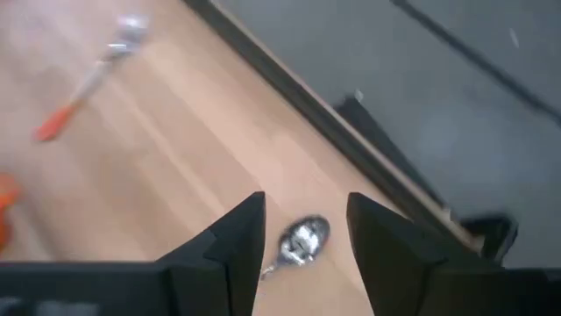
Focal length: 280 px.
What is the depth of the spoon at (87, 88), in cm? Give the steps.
Real size ≈ 20.9 cm
Edge pixels: (50, 139), (140, 17)
Size in the image = sqrt((140 - 50)^2 + (139 - 17)^2) = 152 px
Distance from the camera = focal length * real size / size in the image = 280 * 20.9 / 152 = 38.5 cm
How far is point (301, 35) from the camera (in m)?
1.355
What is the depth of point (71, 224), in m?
0.314
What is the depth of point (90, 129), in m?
0.351
